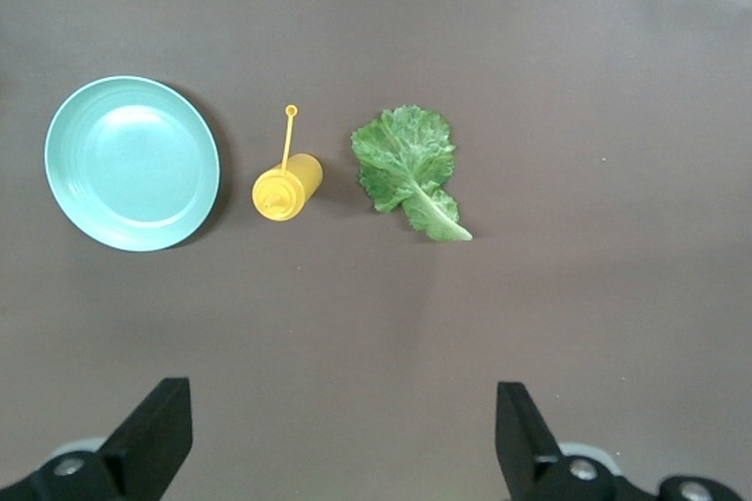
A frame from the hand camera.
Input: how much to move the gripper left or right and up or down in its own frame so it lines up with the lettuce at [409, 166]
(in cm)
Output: 4.5 centimeters to the right, 5.1 centimeters up
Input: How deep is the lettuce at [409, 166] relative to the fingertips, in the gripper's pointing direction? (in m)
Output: 0.435 meters
